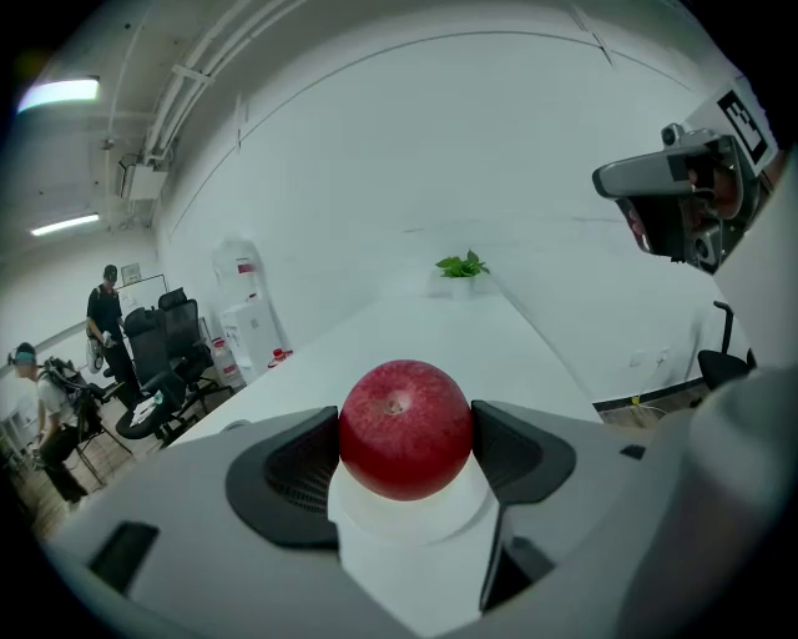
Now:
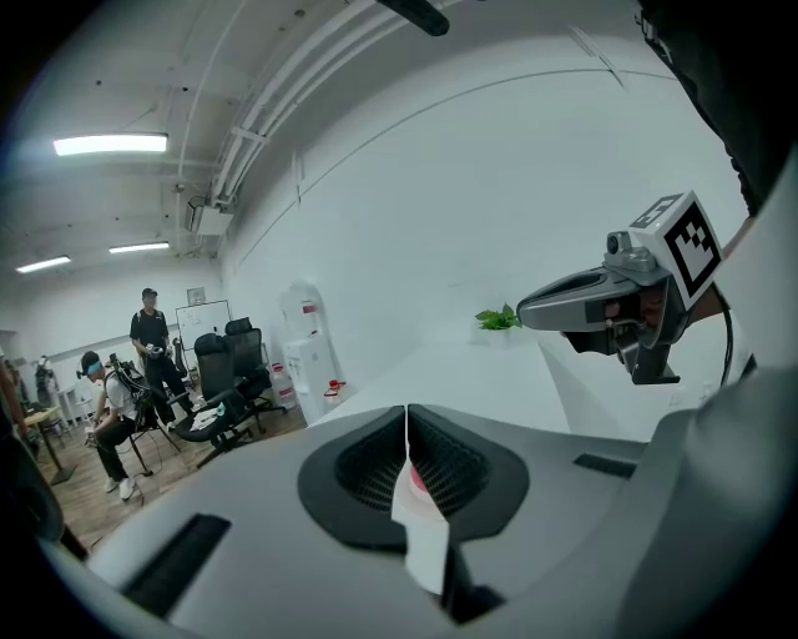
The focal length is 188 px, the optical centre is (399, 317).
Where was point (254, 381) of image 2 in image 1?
[195, 360]
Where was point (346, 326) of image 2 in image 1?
[287, 285]
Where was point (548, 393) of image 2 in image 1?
[527, 339]
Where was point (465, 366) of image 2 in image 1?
[424, 317]
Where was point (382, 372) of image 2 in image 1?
[330, 335]
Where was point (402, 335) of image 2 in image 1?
[351, 290]
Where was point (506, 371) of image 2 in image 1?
[472, 319]
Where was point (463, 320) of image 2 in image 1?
[419, 270]
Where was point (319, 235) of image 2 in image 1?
[258, 181]
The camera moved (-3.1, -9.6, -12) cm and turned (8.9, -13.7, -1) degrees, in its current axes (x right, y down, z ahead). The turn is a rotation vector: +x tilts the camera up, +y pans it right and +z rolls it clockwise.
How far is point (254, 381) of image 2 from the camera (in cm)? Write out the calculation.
Same point in image 1: (195, 360)
Lens distortion: too large to triangulate
Depth by eye ≈ 167.6 cm
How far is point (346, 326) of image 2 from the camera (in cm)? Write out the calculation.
Same point in image 1: (287, 285)
Lens distortion: too large to triangulate
Depth by eye ≈ 134.3 cm
